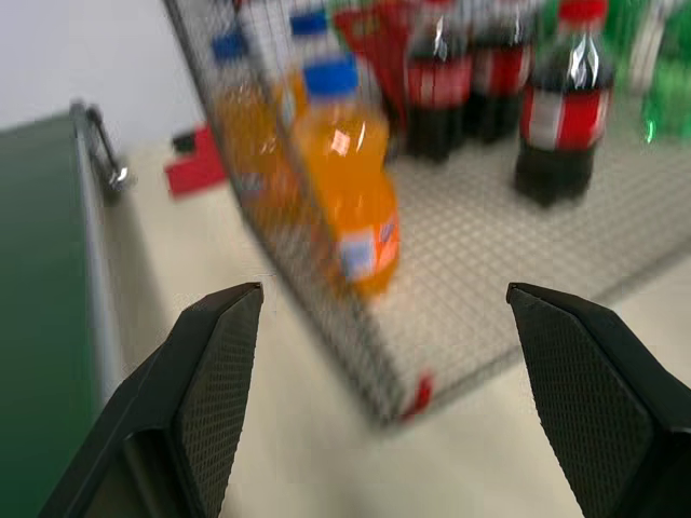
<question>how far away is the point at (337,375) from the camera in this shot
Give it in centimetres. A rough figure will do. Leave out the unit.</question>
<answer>27</answer>
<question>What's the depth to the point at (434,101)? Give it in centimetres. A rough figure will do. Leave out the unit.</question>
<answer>39</answer>
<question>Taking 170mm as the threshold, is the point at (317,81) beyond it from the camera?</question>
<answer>yes</answer>
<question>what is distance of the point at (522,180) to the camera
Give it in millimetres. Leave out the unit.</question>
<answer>359</answer>
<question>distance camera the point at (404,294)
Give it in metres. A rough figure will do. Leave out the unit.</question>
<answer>0.32</answer>
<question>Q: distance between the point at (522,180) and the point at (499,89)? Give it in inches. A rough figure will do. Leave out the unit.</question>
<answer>4</answer>
